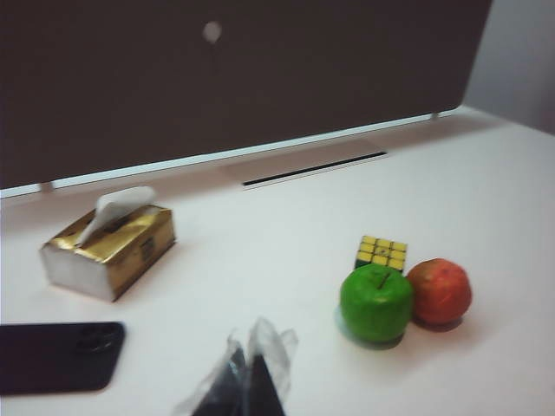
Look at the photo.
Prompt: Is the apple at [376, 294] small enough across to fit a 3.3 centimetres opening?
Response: No

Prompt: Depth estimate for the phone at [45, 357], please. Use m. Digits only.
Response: 0.393

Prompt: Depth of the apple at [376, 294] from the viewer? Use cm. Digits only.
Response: 41.1

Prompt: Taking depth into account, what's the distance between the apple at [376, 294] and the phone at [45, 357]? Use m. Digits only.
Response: 0.340

